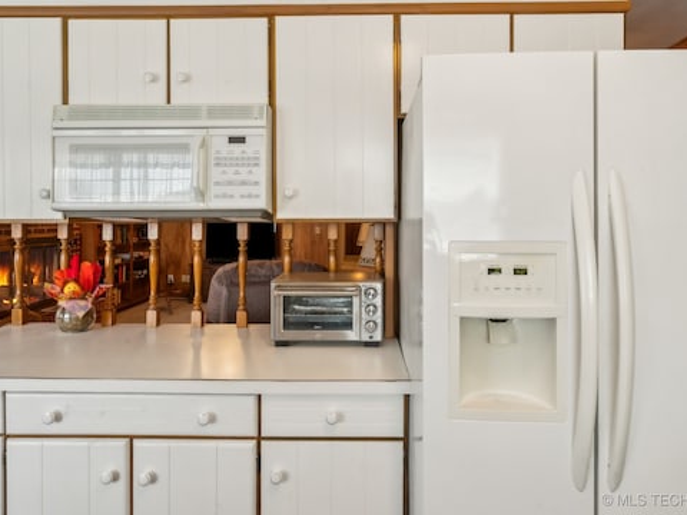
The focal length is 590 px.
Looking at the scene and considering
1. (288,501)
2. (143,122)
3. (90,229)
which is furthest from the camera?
(90,229)

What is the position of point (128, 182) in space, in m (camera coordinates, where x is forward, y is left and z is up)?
(2.14, 0.77, 0.27)

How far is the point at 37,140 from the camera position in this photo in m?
2.24

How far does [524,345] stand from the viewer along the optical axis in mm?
1525

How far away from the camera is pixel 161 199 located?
214 centimetres

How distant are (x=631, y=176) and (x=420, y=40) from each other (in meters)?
1.06

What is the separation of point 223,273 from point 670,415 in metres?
2.11

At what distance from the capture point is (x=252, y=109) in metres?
2.12

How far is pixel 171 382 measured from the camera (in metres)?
1.79

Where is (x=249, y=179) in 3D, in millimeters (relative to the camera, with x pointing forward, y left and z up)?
(2119, 335, 280)

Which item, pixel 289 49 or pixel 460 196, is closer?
pixel 460 196

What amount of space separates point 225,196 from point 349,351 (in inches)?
28.3

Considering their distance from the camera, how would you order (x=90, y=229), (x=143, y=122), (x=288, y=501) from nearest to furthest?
(x=288, y=501) < (x=143, y=122) < (x=90, y=229)

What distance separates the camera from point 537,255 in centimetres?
142

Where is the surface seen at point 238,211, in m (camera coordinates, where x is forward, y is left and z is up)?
(2.14, 0.38, 0.17)

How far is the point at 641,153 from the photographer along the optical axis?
4.54 feet

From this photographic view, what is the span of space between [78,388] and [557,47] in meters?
1.98

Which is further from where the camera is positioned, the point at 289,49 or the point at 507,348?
the point at 289,49

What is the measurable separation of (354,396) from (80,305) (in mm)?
1312

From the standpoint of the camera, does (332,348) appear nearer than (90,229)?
Yes

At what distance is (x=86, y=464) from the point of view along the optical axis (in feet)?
5.92

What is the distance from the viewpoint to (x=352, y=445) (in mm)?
1784

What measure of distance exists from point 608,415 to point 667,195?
546mm
